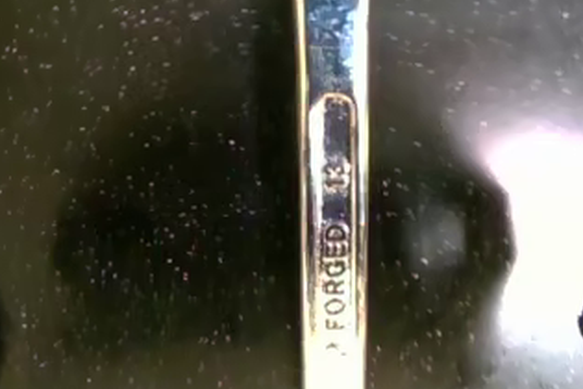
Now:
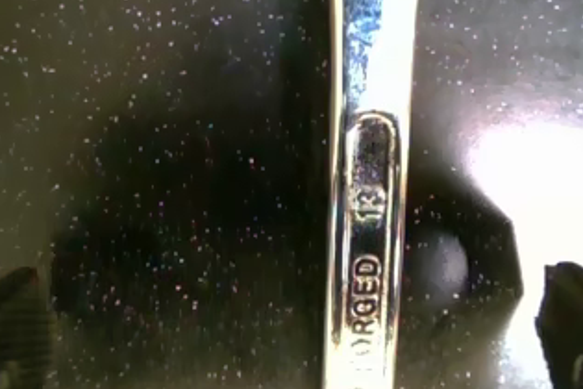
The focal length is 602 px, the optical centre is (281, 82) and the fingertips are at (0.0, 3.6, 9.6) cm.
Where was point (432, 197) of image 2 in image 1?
[397, 170]
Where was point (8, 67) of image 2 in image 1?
[9, 65]
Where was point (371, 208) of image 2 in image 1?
[337, 178]
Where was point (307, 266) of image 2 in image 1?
[286, 237]
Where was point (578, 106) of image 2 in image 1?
[531, 83]
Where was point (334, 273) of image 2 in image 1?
[306, 239]
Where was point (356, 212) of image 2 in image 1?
[323, 182]
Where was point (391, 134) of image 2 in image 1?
[351, 111]
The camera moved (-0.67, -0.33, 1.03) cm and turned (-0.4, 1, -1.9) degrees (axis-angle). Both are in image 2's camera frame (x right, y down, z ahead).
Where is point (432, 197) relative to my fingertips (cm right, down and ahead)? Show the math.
Same point in image 1: (397, 170)
Lens distortion: small
Without the rotation = (397, 170) rotated by (0.4, -1, 1.9) degrees = (383, 169)
Parallax in x = 383 − 432 = -49 px
Pixels from centre = 383 − 281 = 102 px
Depth = (focal length × move right − pixels from centre × move ahead) ÷ parallax = (602 × (-0.67) − 102 × 1.03) ÷ (-49) = (-403.34 − 105.06) ÷ (-49) = -508.4 ÷ (-49) = 10.4 cm
Right of the camera = (x − centre x) × depth ÷ focal length = (432 − 281) × 10.4 ÷ 602 = 2.6 cm
Down from the camera = (y − centre y) × depth ÷ focal length = (197 − 82) × 10.4 ÷ 602 = 2.0 cm
From the fingertips = (right, down, depth) − fingertips = (2.6, 2.0, 10.4) − (0.0, 3.6, 9.6) = (2.6, -1.6, 0.8) cm
Would closing now pinch that exact spot? no
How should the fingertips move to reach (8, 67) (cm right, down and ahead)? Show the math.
Same point in image 1: (9, 65)
Lens distortion: small
Without the rotation = (9, 65) rotated by (0.4, -1, 1.9) degrees = (-3, 51)
Parallax in y = 51 − 67 = -16 px
Pixels from centre = 51 − 82 = -31 px
Depth = (focal length × move down − pixels from centre × move ahead) ÷ parallax = (602 × (-0.33) − (-31) × 1.03) ÷ (-16) = (-198.66 − (-31.93)) ÷ (-16) = -166.73 ÷ (-16) = 10.4 cm
Right of the camera = (x − centre x) × depth ÷ focal length = (8 − 281) × 10.4 ÷ 602 = -4.7 cm
Down from the camera = (y − centre y) × depth ÷ focal length = (67 − 82) × 10.4 ÷ 602 = -0.3 cm
From the fingertips = (right, down, depth) − fingertips = (-4.7, -0.3, 10.4) − (0.0, 3.6, 9.6) = (-4.7, -3.9, 0.8) cm
Would closing now pinch that exact spot? no
